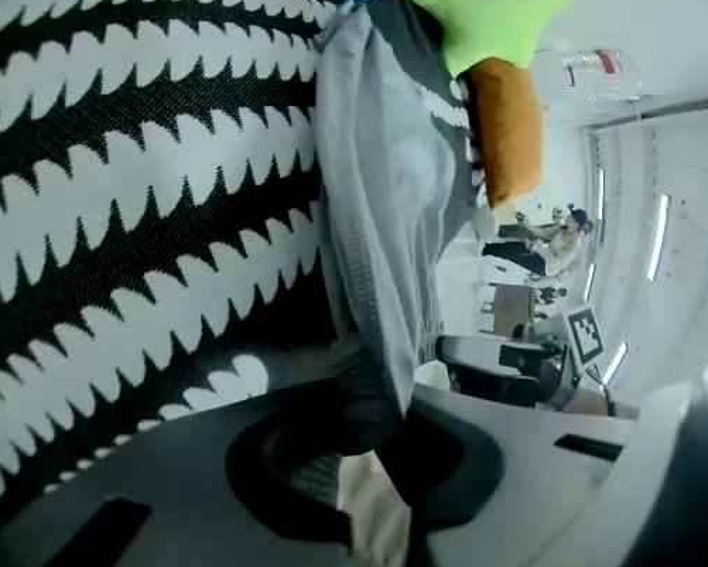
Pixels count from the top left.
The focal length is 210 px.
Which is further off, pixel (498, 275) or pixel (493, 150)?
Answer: pixel (498, 275)
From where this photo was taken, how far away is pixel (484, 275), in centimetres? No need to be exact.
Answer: 307
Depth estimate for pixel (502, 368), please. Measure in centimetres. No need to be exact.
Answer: 16
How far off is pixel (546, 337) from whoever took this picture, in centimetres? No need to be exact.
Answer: 17
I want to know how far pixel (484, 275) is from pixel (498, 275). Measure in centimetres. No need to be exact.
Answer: 47
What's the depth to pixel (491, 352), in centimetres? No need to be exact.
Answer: 17
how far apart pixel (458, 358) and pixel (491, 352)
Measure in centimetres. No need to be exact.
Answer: 3
